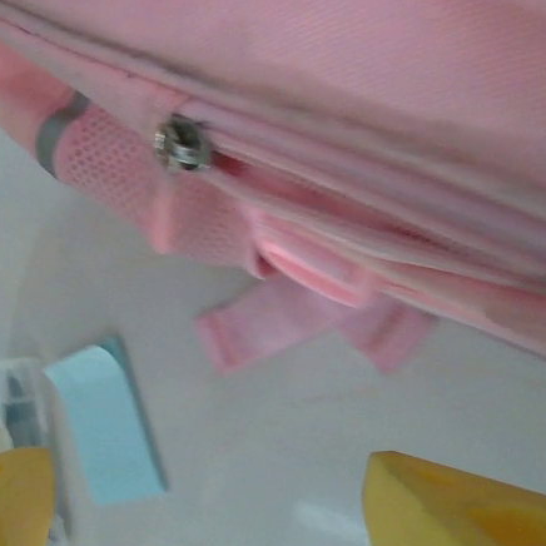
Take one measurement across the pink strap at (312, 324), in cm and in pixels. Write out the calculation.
Physical size ≈ 9.5 cm
Edge pixels: (195, 324), (433, 324)
Apparent size = 433 - 195 = 238 px
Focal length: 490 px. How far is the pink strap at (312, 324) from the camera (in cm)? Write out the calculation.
Depth = focal length · physical size / apparent size = 490 · 9.5 / 238 = 19.6 cm
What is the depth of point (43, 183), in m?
0.27
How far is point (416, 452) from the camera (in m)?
0.16
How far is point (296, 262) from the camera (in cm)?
12.6
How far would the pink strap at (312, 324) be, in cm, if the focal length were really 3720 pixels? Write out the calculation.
Depth = focal length · physical size / apparent size = 3720 · 9.5 / 238 = 148.5 cm
